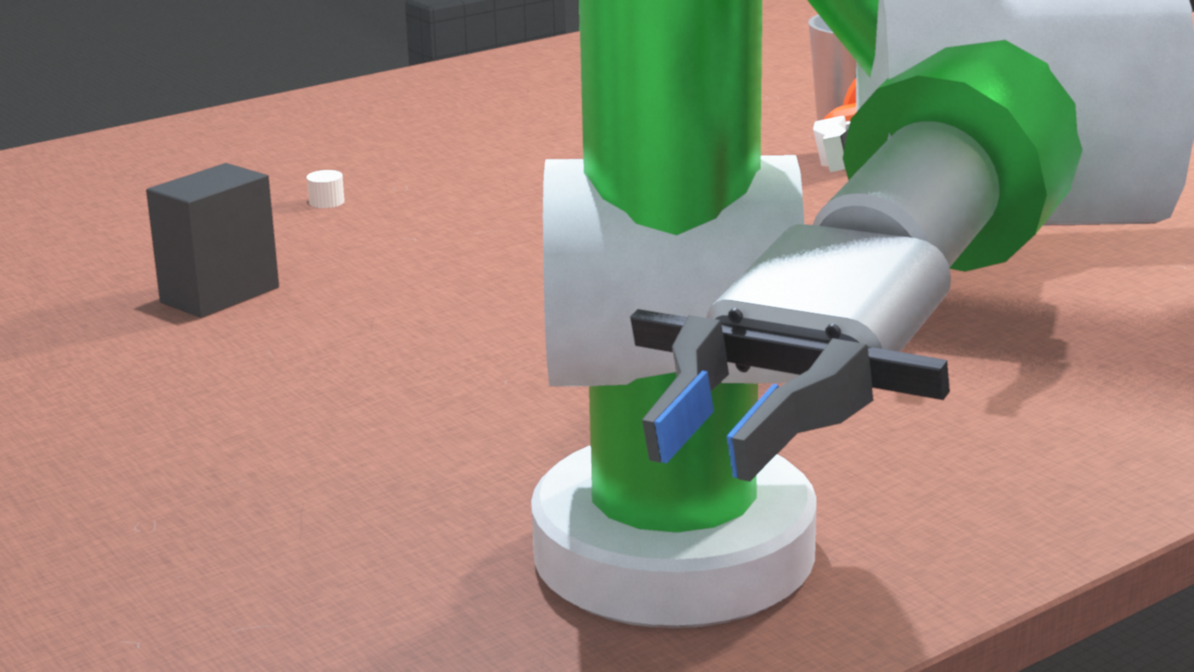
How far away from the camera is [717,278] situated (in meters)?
0.79

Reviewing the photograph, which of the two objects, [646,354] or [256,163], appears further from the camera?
[256,163]

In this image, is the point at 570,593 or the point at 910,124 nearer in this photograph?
the point at 910,124

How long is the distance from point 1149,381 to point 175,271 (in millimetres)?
583

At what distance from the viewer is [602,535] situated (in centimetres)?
85.1

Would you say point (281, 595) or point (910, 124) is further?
point (281, 595)

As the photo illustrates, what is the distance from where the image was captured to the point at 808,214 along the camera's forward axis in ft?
4.35

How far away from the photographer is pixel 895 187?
0.63 meters

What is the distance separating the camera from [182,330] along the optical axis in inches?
45.80

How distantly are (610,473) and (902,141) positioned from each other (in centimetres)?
25.5

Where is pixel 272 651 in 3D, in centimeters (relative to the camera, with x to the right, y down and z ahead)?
(-14.1, 13.8, 83.5)

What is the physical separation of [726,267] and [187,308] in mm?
498

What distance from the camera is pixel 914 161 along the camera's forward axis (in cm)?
64.5

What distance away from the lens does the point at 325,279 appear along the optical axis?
1235mm

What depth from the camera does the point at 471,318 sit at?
1170 millimetres

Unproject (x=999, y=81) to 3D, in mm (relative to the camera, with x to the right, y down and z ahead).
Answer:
(140, -88, 663)

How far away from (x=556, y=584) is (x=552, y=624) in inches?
0.86
